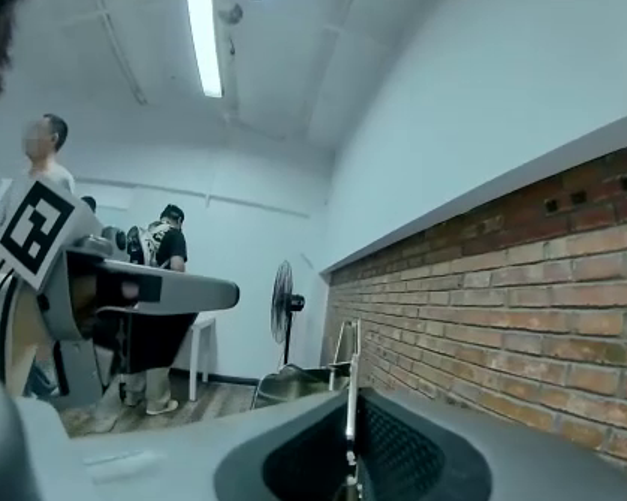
The distance from the camera to pixel (211, 204) comes out to 2.83 metres.
Of pixel (271, 347) and pixel (391, 256), the one nearer the lens is pixel (391, 256).
Between pixel (169, 127) and pixel (337, 253), the lens is nearest to pixel (337, 253).
The camera is separated from pixel (548, 237) by 0.39 metres.
Pixel (265, 192) sits 2.96 metres from the camera.
The distance from pixel (337, 253) to pixel (271, 347) is 1.46 metres.
